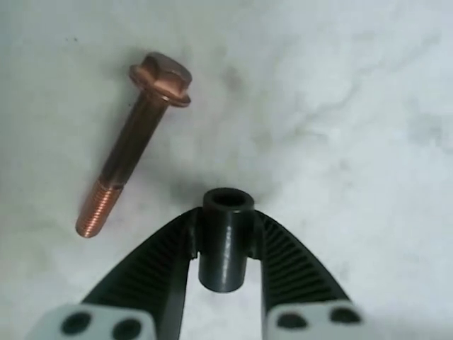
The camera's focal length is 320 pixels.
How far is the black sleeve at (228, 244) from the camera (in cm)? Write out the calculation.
True size ~ 4.1 cm
Edge pixels: (218, 292), (240, 190)
Size in the image = sqrt((240 - 218)**2 + (292 - 190)**2) = 104 px
Depth = focal length * true size / size in the image = 320 * 4.1 / 104 = 12.6 cm
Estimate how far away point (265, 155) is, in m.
0.12
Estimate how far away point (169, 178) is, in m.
0.12
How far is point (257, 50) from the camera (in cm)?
10.4
